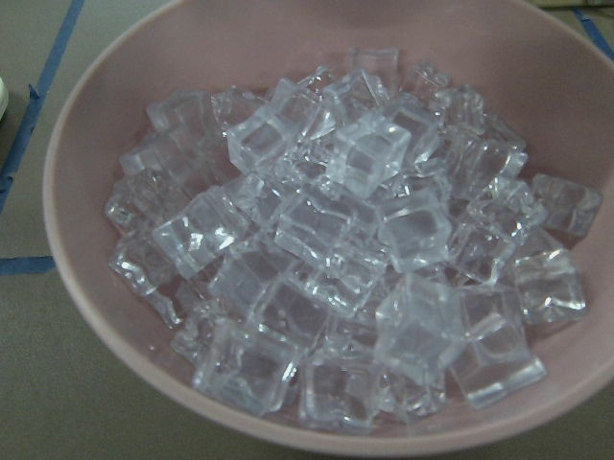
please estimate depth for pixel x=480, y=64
about 8.2 inches

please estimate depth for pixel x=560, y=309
about 5.9 inches

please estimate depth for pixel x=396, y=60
about 8.9 inches

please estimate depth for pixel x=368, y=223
about 6.7 inches

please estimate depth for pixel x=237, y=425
about 3.9 inches

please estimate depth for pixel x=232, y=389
about 4.8 inches

